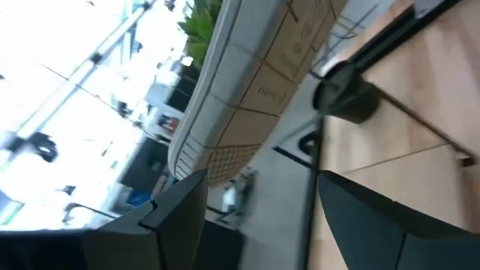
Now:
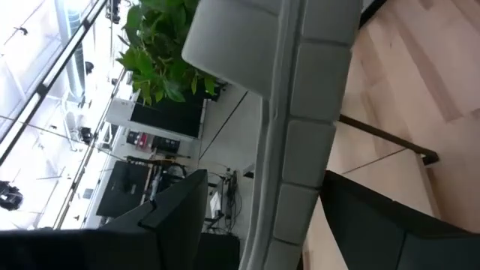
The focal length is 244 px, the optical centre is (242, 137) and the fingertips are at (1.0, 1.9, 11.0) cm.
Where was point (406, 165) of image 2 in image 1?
[440, 161]
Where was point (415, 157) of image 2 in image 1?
[452, 154]
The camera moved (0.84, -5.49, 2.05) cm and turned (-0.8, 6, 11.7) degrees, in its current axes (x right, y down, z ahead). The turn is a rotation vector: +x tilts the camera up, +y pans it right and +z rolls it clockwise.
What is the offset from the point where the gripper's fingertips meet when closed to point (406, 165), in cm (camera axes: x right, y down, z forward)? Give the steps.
In image 1: (440, 161)
Lens distortion: small
Without the rotation = (440, 161) rotated by (0.8, -6, -11.7) degrees = (401, 121)
Shift in y = 121 − 165 = -44 px
Pixels from centre = 121 − 137 = -16 px
Depth = (focal length × move down − pixels from centre × move ahead) ÷ shift = (244 × (-5.49) − (-16) × 2.05) ÷ (-44) = (-1339.56 − (-32.8)) ÷ (-44) = -1306.76 ÷ (-44) = 29.7 cm
Right of the camera ≈ 20.2 cm
Down from the camera ≈ 3.5 cm
From the fingertips = (right, down, depth) − fingertips = (20.2, 3.5, 29.7) − (1.0, 1.9, 11.0) = (19.2, 1.6, 18.7) cm
Between the fingers? no
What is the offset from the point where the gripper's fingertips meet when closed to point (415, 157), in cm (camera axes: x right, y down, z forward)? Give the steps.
In image 1: (452, 154)
Lens distortion: small
Without the rotation = (452, 154) rotated by (0.8, -6, -11.7) degrees = (410, 112)
Shift in y = 112 − 157 = -45 px
Pixels from centre = 112 − 137 = -25 px
Depth = (focal length × move down − pixels from centre × move ahead) ÷ shift = (244 × (-5.49) − (-25) × 2.05) ÷ (-45) = (-1339.56 − (-51.25)) ÷ (-45) = -1288.31 ÷ (-45) = 28.6 cm
Right of the camera ≈ 20.5 cm
Down from the camera ≈ 2.4 cm
From the fingertips = (right, down, depth) − fingertips = (20.5, 2.4, 28.6) − (1.0, 1.9, 11.0) = (19.5, 0.5, 17.6) cm
Between the fingers? no
